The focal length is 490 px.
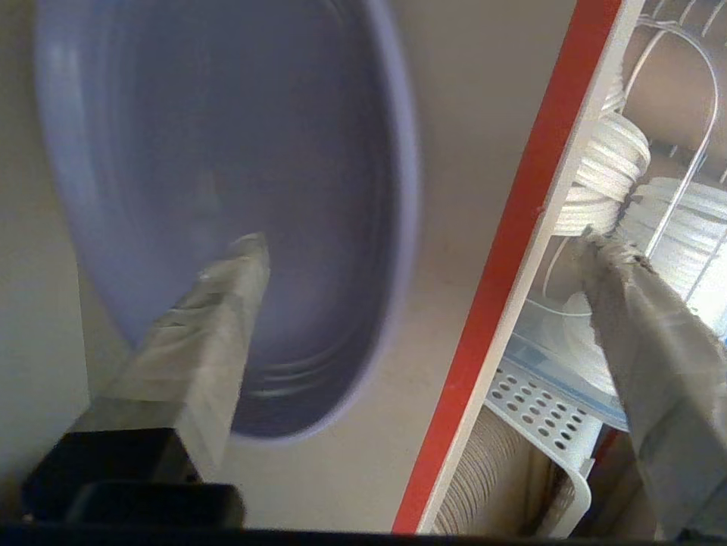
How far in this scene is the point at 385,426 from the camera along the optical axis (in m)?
0.177

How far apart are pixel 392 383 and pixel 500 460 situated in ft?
0.996

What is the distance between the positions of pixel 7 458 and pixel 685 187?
1.598ft

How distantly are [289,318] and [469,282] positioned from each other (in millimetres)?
77

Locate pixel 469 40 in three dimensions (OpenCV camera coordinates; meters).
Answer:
(0.027, -0.059, 0.124)

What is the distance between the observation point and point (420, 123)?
0.137m

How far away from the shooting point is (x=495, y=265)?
129 millimetres

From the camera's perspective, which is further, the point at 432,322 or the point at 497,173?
the point at 432,322

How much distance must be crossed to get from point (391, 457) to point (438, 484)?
1.9 centimetres

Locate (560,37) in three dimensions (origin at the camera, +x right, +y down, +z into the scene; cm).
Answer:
(4.3, -5.2, 10.6)

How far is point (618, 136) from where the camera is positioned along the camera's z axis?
0.311 meters

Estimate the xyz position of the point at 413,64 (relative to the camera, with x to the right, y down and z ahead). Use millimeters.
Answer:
(14, -57, 134)

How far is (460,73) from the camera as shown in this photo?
127mm

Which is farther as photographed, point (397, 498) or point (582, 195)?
point (582, 195)

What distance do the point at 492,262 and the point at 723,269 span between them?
0.219m

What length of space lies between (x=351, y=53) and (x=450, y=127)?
0.039 m

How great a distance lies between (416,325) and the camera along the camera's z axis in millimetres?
155

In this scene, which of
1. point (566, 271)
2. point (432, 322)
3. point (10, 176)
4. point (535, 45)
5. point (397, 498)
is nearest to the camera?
point (535, 45)

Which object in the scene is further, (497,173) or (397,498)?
(397,498)

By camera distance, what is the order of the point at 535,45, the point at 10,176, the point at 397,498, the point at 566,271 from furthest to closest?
the point at 566,271
the point at 10,176
the point at 397,498
the point at 535,45

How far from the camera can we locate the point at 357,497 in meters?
0.198

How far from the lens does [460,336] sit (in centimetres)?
14.4

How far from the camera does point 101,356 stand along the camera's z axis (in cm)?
34.8
